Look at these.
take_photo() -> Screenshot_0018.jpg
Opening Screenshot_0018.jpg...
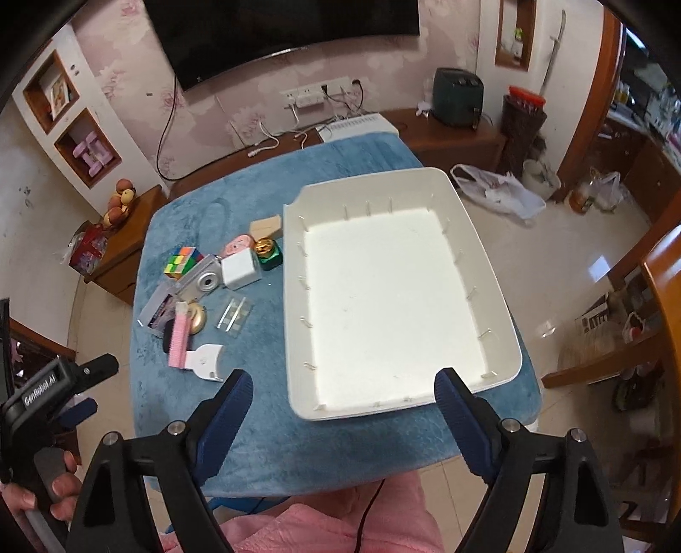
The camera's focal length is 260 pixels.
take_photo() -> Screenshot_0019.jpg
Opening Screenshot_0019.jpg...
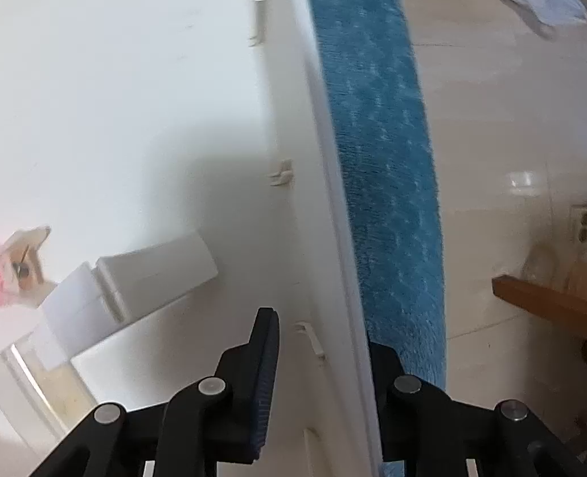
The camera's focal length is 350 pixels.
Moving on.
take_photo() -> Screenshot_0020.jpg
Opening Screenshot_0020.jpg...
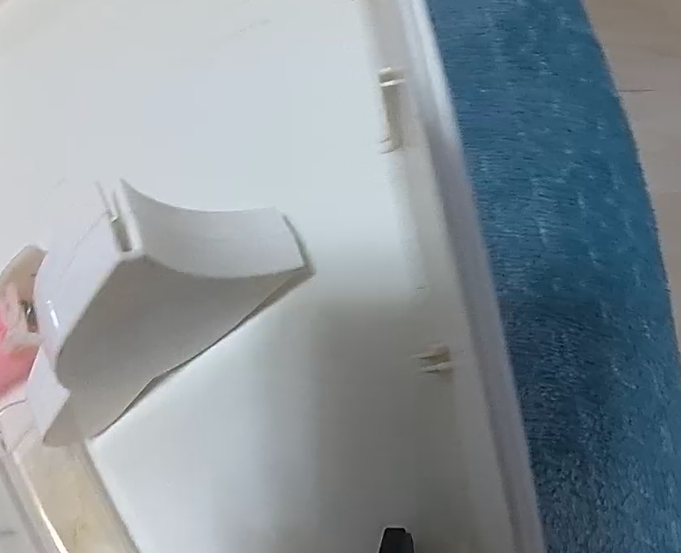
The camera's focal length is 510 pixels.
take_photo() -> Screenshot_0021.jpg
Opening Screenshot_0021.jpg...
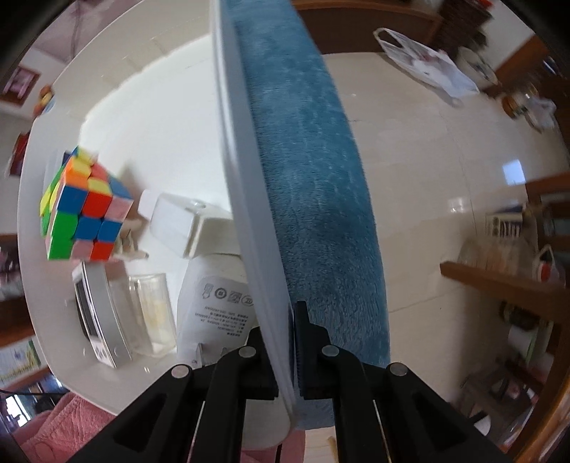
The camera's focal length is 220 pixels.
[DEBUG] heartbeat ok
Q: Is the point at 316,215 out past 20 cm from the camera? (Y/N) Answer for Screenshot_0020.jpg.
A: N
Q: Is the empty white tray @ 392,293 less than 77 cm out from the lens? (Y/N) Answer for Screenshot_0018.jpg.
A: Y
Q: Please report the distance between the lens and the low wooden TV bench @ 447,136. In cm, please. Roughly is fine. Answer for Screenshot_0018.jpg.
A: 97
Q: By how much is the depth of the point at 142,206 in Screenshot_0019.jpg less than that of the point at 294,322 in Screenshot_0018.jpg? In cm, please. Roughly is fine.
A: 17
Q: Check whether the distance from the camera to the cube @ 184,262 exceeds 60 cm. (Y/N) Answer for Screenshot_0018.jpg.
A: N
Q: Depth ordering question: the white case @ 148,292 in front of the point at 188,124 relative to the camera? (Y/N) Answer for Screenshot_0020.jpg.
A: Y
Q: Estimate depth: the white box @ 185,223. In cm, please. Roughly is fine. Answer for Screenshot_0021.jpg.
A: 9
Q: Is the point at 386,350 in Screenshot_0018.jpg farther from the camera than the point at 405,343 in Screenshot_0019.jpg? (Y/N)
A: Y
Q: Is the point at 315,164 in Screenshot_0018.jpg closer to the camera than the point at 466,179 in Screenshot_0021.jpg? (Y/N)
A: Y
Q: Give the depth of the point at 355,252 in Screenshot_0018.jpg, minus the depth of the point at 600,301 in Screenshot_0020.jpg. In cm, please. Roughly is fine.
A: 28
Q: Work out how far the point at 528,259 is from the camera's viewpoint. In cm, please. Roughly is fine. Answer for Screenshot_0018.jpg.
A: 105
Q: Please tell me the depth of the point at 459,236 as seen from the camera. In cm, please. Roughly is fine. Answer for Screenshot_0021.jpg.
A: 72
